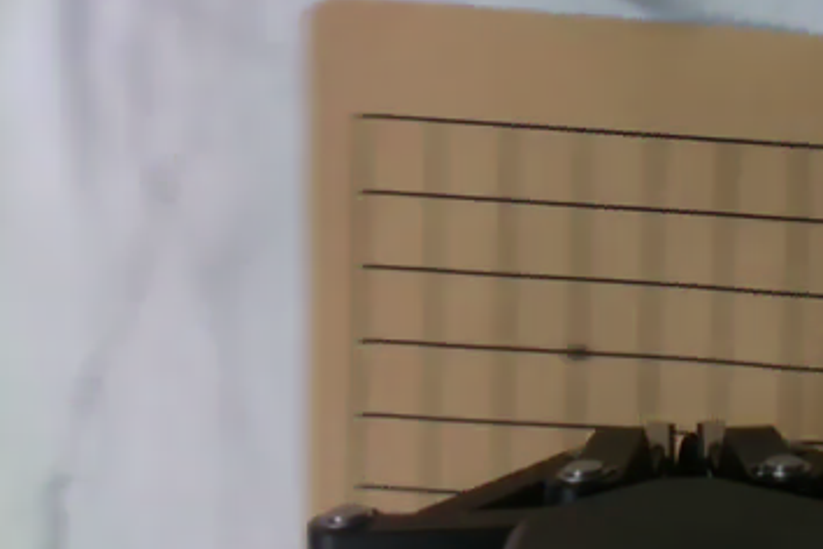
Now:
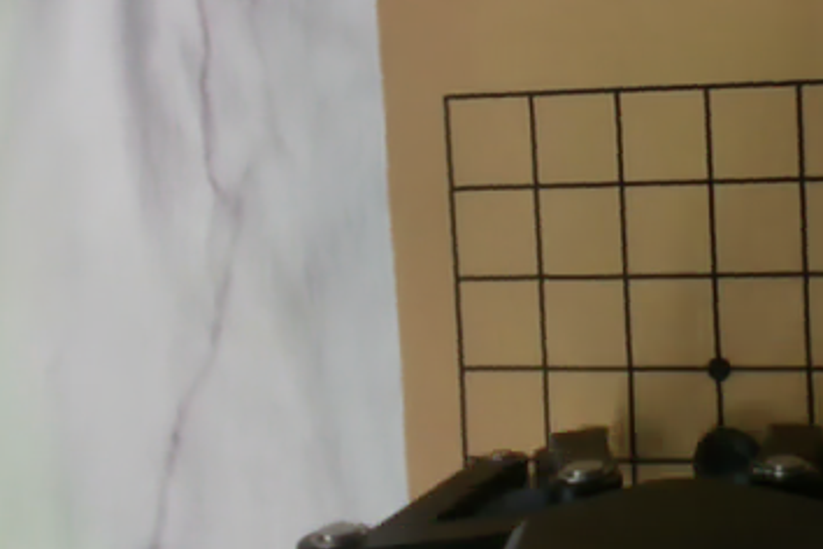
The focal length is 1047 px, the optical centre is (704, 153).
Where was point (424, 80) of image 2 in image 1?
[347, 98]
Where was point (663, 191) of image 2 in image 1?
[539, 210]
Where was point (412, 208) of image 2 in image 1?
[322, 206]
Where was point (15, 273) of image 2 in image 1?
out of view
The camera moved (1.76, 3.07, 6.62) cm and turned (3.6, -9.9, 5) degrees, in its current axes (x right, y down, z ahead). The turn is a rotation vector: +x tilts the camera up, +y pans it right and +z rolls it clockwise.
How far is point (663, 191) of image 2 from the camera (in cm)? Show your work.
Same point in image 1: (539, 210)
Lens distortion: small
With the camera's turn undone = (539, 210) rotated by (-3.6, 9.9, -5) degrees = (729, 282)
Disparity in y = 282 − 191 = 91 px
Pixels from centre = 282 − 153 = 129 px
Depth = (focal length × move down − pixels from centre × move ahead) ÷ disparity = (1047 × 3.07 − 129 × 6.62) ÷ 91 = (3214.29 − 853.98) ÷ 91 = 2360.31 ÷ 91 = 25.9 cm
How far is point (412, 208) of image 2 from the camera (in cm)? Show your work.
Same point in image 1: (322, 206)
Lens distortion: small
With the camera's turn undone = (322, 206) rotated by (-3.6, 9.9, -5) degrees = (523, 293)
Disparity in x = 523 − 412 = 111 px
Pixels from centre = 523 − 704 = -181 px
Depth = (focal length × move right − pixels from centre × move ahead) ÷ disparity = (1047 × 1.76 − (-181) × 6.62) ÷ 111 = (1842.72 − (-1198.22)) ÷ 111 = 3040.94 ÷ 111 = 27.4 cm
